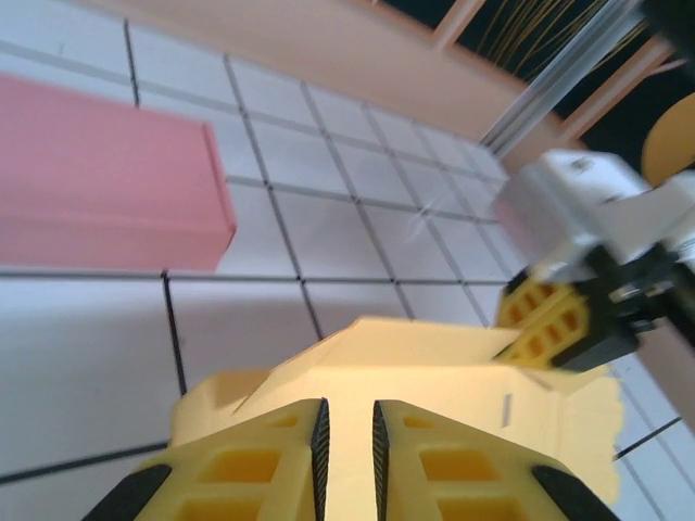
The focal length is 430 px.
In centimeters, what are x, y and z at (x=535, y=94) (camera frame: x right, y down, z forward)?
(33.1, -29.3, 74.2)

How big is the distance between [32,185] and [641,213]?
0.26 meters

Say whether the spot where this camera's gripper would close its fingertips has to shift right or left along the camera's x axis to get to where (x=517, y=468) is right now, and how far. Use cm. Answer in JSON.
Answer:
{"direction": "right", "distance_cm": 2.4}

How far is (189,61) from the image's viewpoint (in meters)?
0.43

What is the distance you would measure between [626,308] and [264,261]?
0.745 ft

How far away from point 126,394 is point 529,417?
23.6 centimetres

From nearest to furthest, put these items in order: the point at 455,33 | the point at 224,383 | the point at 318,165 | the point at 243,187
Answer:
the point at 224,383, the point at 243,187, the point at 318,165, the point at 455,33

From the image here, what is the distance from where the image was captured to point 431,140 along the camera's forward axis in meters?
0.65

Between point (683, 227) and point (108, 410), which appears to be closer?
point (683, 227)

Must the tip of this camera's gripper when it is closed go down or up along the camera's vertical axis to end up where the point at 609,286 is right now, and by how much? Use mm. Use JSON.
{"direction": "up", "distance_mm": 27}

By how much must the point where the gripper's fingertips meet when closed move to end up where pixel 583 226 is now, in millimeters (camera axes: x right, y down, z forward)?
(76, -46, 46)

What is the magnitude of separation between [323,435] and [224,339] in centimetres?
19.4

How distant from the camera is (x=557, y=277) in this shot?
0.15 metres

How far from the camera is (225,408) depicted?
0.504 feet

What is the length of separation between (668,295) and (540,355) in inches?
2.47

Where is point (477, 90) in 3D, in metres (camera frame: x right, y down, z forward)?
(0.217, -0.284, 0.705)

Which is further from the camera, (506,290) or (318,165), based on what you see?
(318,165)

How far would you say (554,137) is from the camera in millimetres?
743

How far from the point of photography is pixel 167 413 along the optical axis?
0.22 m

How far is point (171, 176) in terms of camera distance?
0.26m

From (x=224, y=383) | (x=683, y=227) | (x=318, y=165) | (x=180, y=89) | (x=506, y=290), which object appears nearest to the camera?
(x=683, y=227)

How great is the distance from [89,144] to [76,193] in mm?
39

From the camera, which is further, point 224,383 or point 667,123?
point 667,123

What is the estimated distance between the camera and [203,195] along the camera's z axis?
0.877 feet

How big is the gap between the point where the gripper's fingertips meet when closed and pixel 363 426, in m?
0.12

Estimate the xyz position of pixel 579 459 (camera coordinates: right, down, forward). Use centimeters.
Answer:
(15.1, 12.7, 27.4)

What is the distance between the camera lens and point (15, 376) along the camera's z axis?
19.4 cm
